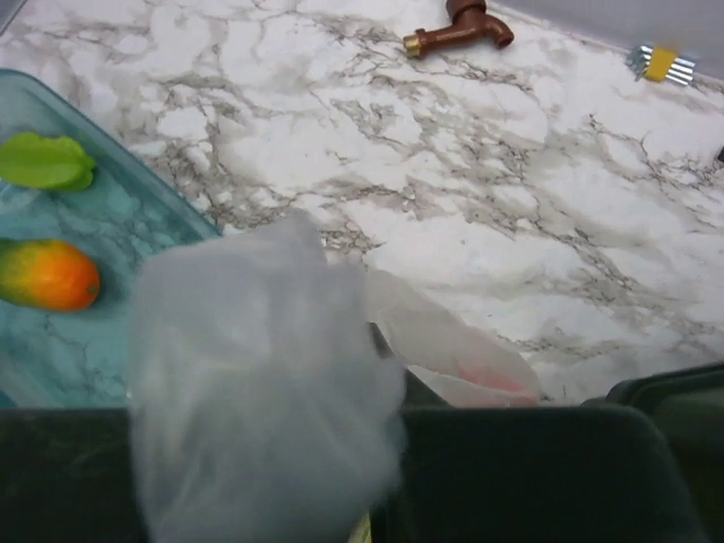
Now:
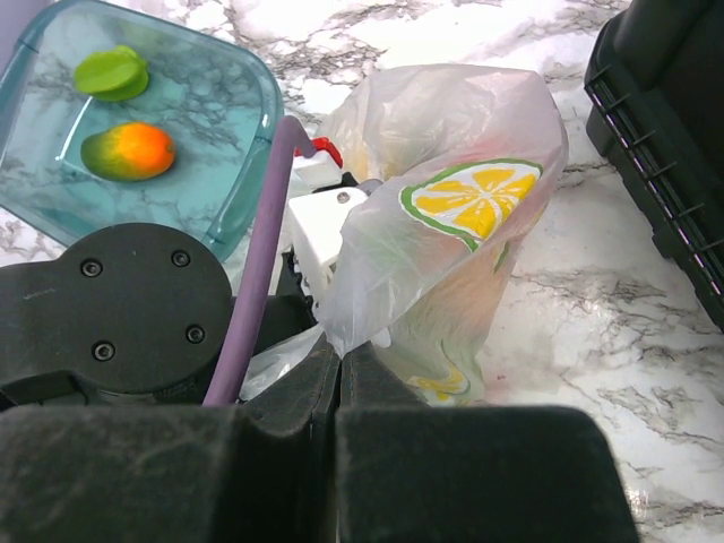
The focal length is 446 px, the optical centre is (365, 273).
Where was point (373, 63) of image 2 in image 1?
[362, 255]
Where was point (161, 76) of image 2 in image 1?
[110, 177]
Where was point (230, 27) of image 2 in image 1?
[208, 148]
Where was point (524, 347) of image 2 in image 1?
out of view
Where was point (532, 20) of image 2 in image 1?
[542, 269]
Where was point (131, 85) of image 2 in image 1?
[68, 185]
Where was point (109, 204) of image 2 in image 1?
[1, 317]
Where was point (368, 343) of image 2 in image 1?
moved
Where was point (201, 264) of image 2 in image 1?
moved
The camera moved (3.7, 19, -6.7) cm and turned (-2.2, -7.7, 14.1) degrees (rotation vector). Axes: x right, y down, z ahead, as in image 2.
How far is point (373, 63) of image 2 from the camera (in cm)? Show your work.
Same point in image 1: (362, 255)
Lens distortion: small
With the camera's turn undone = (362, 255) rotated by (2.2, 7.7, -14.1) degrees = (415, 232)
Shift in y = 232 - 63 = 169 px
Pixels from centre = 232 - 273 = -41 px
Depth = (focal length * move down - pixels from centre * move ahead) / shift = (446 * 19 - (-41) * (-6.7)) / 169 = (8474 - 274.7) / 169 = 8199.3 / 169 = 48.5 cm
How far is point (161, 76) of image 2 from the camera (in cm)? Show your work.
Same point in image 1: (110, 177)
Lens distortion: small
With the camera's turn undone = (110, 177) rotated by (2.2, 7.7, -14.1) degrees = (166, 220)
Shift in y = 220 - 76 = 144 px
Pixels from centre = 220 - 273 = -53 px
Depth = (focal length * move down - pixels from centre * move ahead) / shift = (446 * 19 - (-53) * (-6.7)) / 144 = (8474 - 355.1) / 144 = 8118.9 / 144 = 56.4 cm
